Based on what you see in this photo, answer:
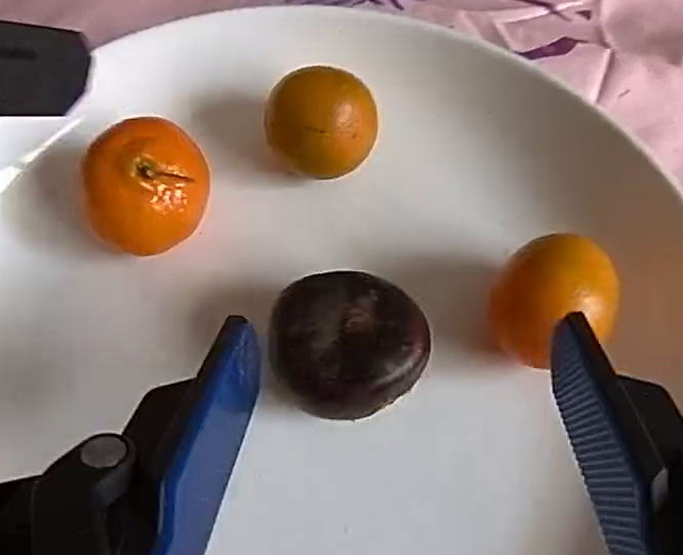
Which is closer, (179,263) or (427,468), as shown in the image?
(427,468)

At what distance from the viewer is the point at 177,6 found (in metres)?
0.253

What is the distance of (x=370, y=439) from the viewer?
6.62 inches

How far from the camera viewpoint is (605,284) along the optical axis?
0.521 feet

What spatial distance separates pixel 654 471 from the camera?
0.073 metres

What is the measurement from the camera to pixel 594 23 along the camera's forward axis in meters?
0.260

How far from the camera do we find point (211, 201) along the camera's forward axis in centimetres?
20.3

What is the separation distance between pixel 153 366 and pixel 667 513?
143mm

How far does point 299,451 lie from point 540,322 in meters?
0.072

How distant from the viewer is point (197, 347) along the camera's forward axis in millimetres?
180

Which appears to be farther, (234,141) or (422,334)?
(234,141)

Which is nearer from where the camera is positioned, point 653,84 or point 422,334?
point 422,334

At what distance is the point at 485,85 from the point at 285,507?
0.482 feet

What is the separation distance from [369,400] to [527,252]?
5.8cm

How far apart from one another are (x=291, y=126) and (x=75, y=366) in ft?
0.322

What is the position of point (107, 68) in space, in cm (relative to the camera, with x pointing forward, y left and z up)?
(20.0, 8.3, 6.9)

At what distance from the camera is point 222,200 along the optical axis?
0.203 meters

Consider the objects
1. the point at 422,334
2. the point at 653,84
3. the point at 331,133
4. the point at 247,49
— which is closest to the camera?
the point at 422,334

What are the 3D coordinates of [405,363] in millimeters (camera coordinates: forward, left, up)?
(156, -16, -22)

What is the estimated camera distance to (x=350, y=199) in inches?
8.01

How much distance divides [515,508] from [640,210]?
0.314ft

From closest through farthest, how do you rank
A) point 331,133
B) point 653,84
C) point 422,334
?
point 422,334 < point 331,133 < point 653,84

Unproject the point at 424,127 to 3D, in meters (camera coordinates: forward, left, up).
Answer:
(0.209, -0.028, 0.051)
